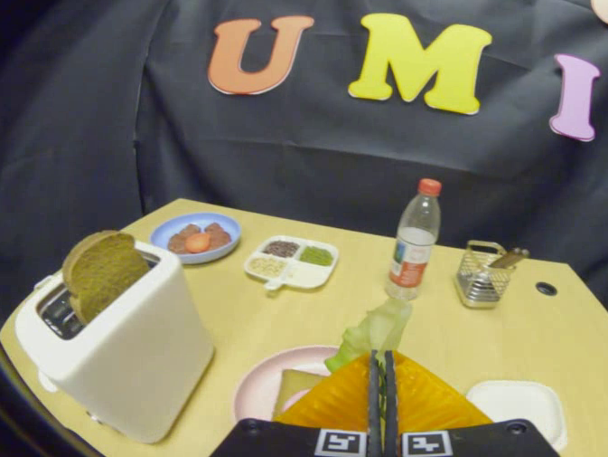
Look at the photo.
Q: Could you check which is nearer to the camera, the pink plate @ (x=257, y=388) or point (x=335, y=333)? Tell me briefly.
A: The pink plate @ (x=257, y=388), it seems.
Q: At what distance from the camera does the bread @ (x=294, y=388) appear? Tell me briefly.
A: 262 mm from the camera.
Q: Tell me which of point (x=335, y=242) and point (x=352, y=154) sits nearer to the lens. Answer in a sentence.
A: That would be point (x=335, y=242).
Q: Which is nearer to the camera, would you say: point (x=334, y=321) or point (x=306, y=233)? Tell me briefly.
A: point (x=334, y=321)
